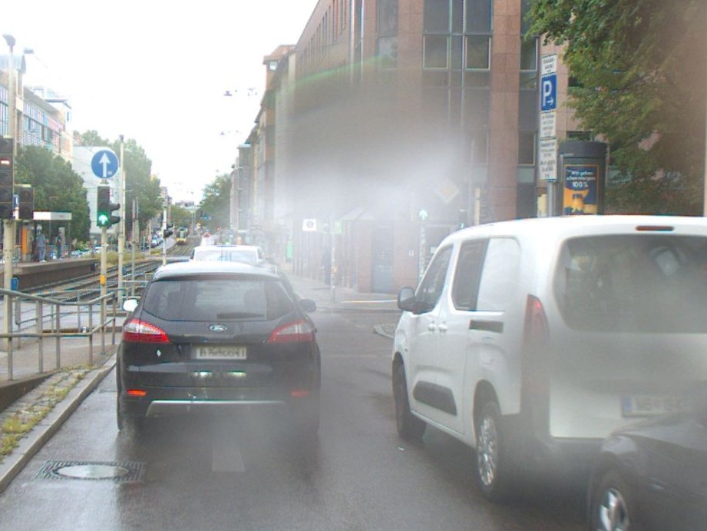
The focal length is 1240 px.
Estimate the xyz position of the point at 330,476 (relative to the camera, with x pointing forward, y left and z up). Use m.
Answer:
(9.64, 0.18, -1.56)

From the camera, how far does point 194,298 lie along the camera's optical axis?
9.96m

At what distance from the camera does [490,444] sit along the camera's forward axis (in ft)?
24.8

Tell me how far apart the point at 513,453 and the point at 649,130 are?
3347cm

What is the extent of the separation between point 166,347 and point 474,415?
2708 mm

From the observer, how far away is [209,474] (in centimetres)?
987

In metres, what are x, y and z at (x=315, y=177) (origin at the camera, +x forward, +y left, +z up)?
(68.13, 2.10, 4.56)

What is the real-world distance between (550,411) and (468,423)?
146cm

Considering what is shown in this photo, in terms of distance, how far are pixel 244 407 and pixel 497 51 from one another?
37.8m

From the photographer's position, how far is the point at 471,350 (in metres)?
8.80

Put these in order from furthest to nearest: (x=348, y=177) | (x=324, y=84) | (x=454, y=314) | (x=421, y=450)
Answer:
(x=324, y=84), (x=348, y=177), (x=421, y=450), (x=454, y=314)

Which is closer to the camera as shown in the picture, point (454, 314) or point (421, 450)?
point (454, 314)

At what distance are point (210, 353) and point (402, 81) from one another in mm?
36931

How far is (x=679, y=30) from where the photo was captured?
2364 cm

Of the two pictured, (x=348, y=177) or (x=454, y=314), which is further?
(x=348, y=177)

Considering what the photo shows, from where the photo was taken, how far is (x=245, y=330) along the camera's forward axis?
9.99 meters

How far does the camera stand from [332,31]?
59.1 meters

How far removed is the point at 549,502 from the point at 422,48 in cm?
3919

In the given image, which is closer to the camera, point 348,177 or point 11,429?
point 11,429

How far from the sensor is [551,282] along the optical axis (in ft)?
25.2

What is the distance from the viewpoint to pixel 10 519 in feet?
23.0

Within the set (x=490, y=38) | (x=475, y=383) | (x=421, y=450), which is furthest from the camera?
(x=490, y=38)

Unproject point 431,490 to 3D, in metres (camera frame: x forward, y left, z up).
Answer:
(8.36, -0.52, -1.43)
